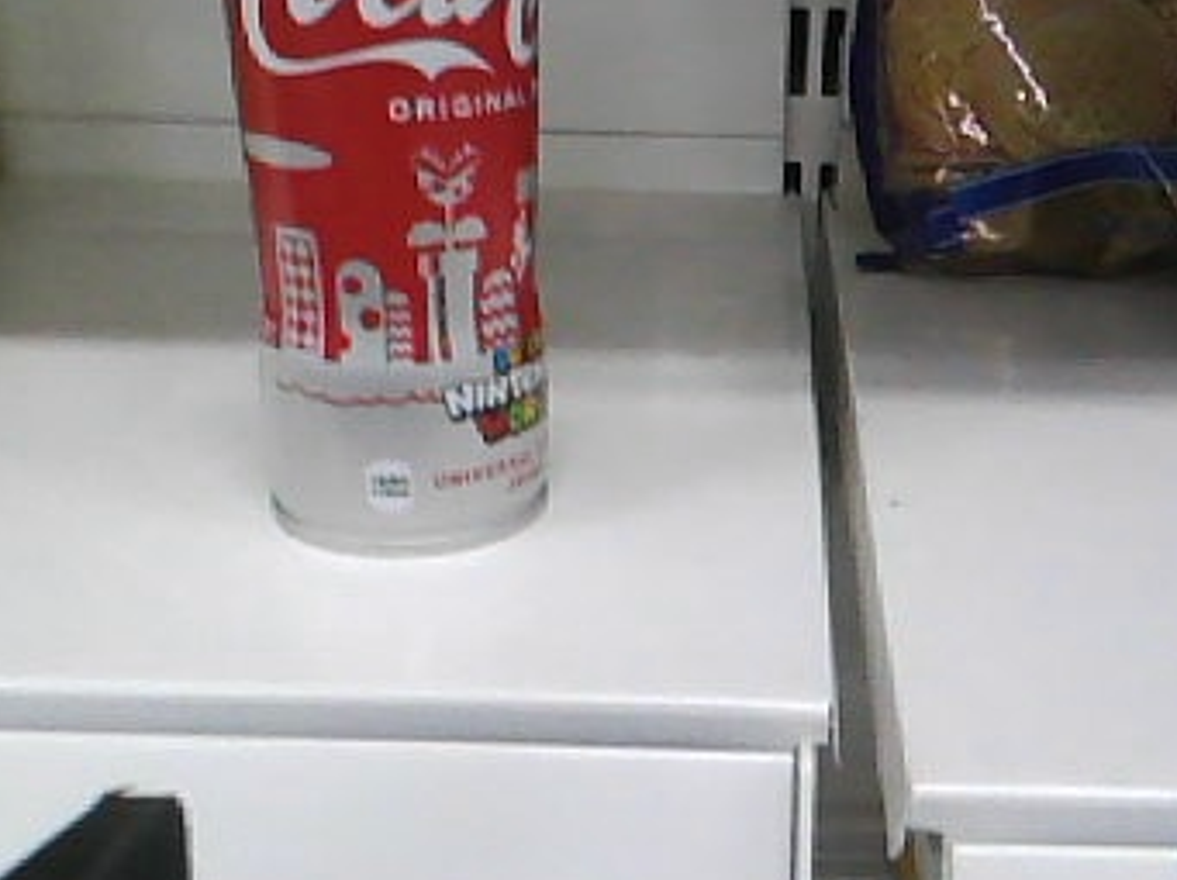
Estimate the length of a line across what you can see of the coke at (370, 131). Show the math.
True span ≈ 4.9 cm
Endpoints: (243, 136), (536, 125)
Span in the image = sqrt((536 - 243)^2 + (136 - 125)^2) = 293 px
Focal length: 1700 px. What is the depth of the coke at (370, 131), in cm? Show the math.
Depth = focal length * true span / span in the image = 1700 * 4.9 / 293 = 28.4 cm
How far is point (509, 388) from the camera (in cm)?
30.2
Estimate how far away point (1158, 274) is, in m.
0.472
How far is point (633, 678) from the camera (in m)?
0.262
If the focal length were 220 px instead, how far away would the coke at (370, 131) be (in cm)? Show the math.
Depth = focal length * true span / span in the image = 220 * 4.9 / 293 = 3.7 cm
